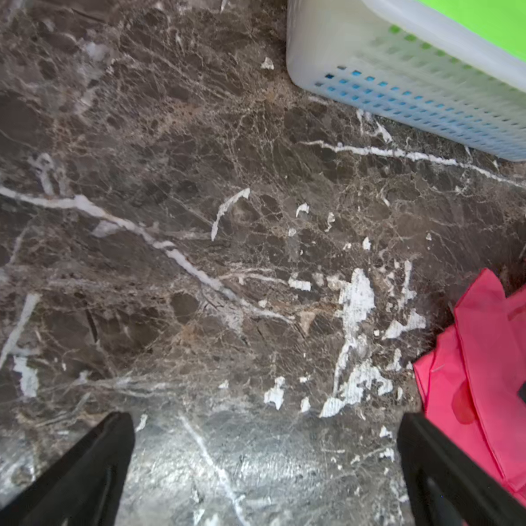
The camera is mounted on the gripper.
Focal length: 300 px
Depth to the white slotted plastic basket near (379, 53), please. I need it in cm. Digits only. Answer: 16
Does the white slotted plastic basket near (379, 53) appear on the right-hand side relative to the gripper? Yes or no? Answer: yes
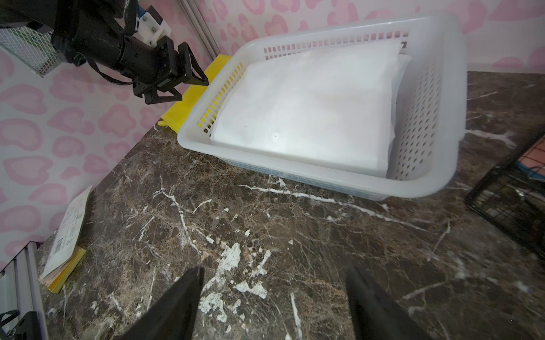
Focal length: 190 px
Depth to the white slotted plastic basket near (430, 109), please. I need it in cm. Digits only. Answer: 21
Does the white slotted plastic basket near (430, 109) appear on the right-hand side relative to the gripper? Yes or no? Answer: yes
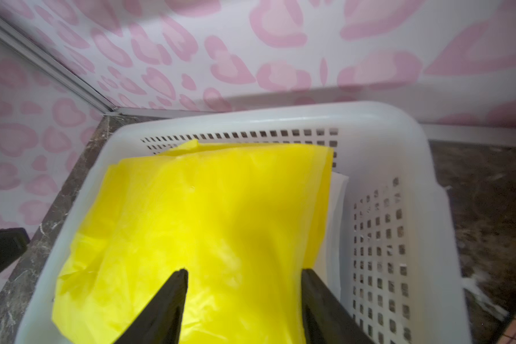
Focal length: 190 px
Depth to the white slotted plastic basket near (402, 299), please. I need it in cm. Digits only. Answer: 11
Does the white slotted plastic basket near (402, 299) appear on the right-hand side relative to the gripper? Yes or no? Answer: yes
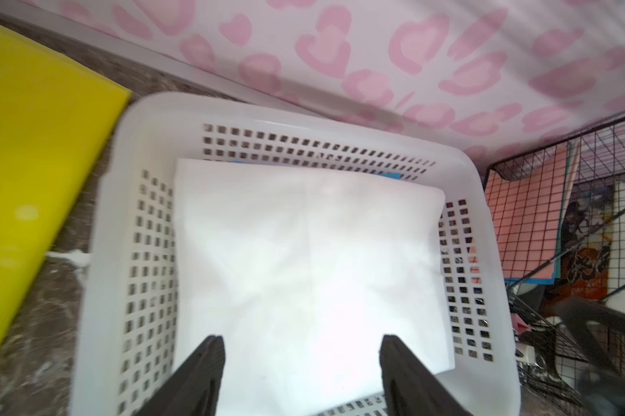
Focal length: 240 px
Depth to the white slotted plastic basket near (173, 126), please. I need it in cm. Digits only. Answer: 16
Does the white slotted plastic basket near (173, 126) appear on the right-hand side relative to the gripper? Yes or no? Answer: no
